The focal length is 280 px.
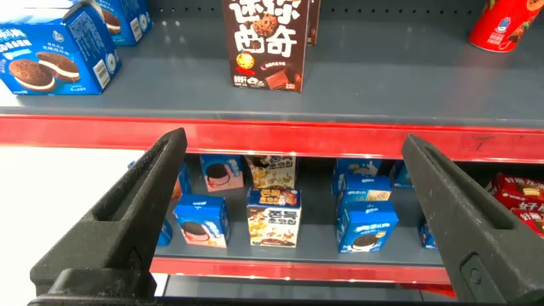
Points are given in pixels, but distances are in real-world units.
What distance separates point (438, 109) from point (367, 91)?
81 mm

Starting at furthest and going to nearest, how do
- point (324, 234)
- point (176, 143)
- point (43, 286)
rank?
point (324, 234) > point (176, 143) > point (43, 286)

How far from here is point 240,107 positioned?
0.314 meters

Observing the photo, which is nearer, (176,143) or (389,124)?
(176,143)

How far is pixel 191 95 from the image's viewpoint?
33.2 centimetres

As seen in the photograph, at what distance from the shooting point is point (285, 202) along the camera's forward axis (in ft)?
1.752

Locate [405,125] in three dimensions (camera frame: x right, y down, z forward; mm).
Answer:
(147, -33, 303)

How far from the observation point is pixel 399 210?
0.689 meters

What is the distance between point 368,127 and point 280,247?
0.410m

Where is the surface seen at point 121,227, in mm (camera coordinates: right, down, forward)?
(-41, 19, 76)

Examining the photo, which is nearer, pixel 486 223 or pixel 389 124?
pixel 486 223

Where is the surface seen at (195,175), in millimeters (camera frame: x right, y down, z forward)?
(-204, 53, 765)

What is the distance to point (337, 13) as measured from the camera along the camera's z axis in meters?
0.490

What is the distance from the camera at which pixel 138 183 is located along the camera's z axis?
0.307 feet

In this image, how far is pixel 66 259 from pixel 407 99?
353 millimetres

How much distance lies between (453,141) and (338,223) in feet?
1.167

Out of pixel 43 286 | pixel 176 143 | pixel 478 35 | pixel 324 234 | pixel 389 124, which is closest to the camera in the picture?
pixel 43 286

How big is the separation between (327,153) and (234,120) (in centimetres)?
10.9

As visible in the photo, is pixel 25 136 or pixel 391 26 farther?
pixel 391 26

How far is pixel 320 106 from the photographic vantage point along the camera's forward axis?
31.7cm

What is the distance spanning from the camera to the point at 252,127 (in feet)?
0.994

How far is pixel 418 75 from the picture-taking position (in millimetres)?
371

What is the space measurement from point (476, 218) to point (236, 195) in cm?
65.0
